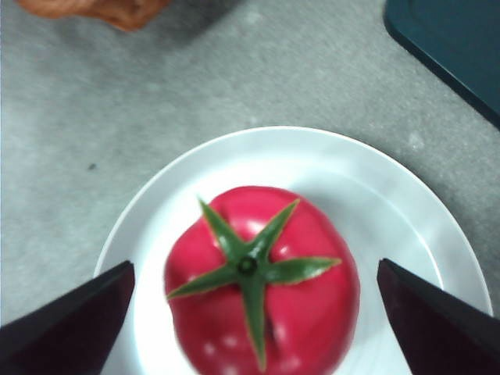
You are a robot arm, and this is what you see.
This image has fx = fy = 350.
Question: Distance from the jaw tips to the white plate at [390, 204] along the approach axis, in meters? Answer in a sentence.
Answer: Measured along the approach axis, the fingertips are short of the white plate at [390, 204] by 0.056 m.

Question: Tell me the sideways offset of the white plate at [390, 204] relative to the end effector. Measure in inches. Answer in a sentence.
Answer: For the fingers to line up with the white plate at [390, 204], the hand should shift 2.6 in right.

